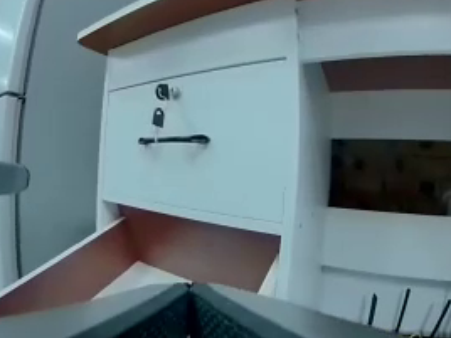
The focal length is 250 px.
1. how far away is the drawer at pixel x=244, y=108 from the camera in this shot
Report lengths in m. Round it. Just the number.
0.28
2. Judging by the image, how wide do you think the drawer at pixel x=244, y=108 is, in m? Round it. Just the number.
0.17
